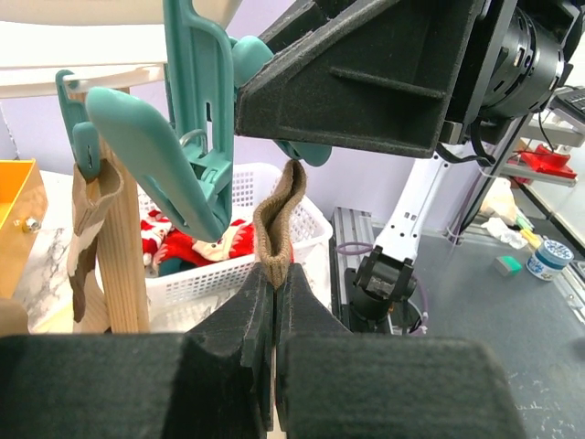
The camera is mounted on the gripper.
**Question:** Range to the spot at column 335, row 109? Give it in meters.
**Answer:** Approx. 0.120 meters.

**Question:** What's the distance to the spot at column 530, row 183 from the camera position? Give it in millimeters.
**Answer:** Approx. 3132 millimeters.

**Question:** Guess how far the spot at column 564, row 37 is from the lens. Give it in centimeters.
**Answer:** Approx. 19.8 centimeters.

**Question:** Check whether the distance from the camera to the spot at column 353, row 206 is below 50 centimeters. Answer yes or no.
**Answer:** No.

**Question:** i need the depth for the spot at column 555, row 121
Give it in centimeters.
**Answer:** Approx. 73.4 centimeters.

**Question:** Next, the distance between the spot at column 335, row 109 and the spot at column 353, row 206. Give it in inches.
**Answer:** Approx. 30.6 inches.

